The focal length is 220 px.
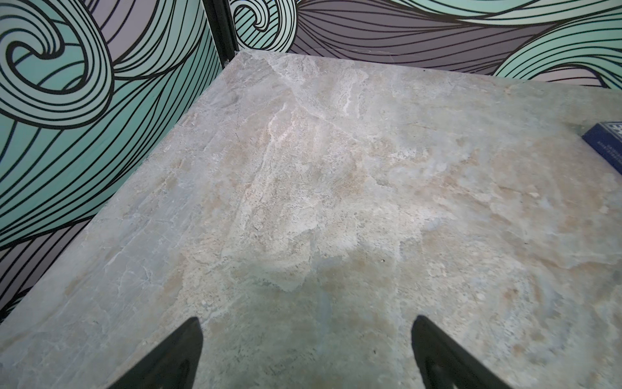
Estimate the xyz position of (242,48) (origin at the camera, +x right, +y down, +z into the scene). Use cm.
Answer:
(-12.2, -26.9, 41.3)

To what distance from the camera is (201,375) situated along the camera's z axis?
0.13 meters

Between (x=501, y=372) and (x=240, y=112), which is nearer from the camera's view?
(x=501, y=372)

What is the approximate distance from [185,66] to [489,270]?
44.1 centimetres

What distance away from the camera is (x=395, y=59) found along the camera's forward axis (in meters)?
0.36

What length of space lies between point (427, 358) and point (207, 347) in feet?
0.42

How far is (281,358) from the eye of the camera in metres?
0.14

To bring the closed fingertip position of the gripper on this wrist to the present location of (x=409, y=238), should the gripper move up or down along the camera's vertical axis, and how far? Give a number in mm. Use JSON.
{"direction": "up", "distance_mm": 21}

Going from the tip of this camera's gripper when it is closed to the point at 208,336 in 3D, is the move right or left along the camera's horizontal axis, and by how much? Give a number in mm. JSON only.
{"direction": "left", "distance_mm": 64}

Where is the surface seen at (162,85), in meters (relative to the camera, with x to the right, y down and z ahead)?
(-0.200, -0.150, 0.303)

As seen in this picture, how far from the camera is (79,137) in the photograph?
0.22 meters

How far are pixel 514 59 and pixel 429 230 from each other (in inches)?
13.18

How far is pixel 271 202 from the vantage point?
20.3 cm

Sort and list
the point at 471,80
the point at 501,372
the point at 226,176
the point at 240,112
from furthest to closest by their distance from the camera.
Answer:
the point at 471,80, the point at 240,112, the point at 226,176, the point at 501,372

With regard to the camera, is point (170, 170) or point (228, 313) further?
point (170, 170)

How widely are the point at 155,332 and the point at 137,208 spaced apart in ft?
0.36

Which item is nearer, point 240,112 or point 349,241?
point 349,241

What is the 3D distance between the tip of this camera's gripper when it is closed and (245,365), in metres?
0.07

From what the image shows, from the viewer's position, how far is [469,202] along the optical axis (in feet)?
0.66

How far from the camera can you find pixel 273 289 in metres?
0.16

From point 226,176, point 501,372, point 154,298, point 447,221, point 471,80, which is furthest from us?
point 471,80

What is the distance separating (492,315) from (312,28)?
419 millimetres

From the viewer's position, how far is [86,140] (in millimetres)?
230

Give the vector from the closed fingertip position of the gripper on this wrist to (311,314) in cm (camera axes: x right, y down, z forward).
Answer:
(0.4, 2.3, 5.7)

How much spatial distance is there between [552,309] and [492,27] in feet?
1.15

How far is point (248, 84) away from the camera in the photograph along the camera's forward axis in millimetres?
315

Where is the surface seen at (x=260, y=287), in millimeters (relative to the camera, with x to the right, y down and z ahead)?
(-34, 60, 162)
